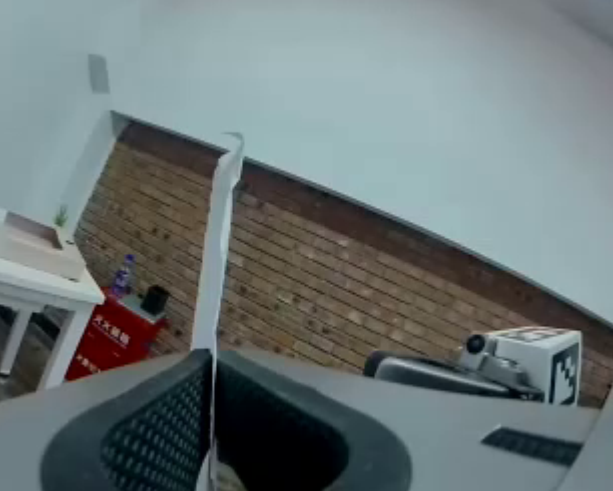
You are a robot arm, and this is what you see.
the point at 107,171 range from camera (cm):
139.8
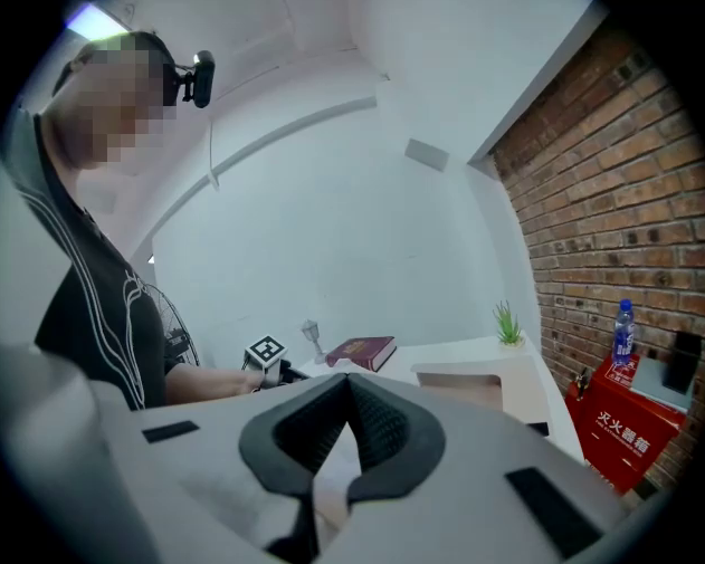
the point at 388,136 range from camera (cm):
78.9
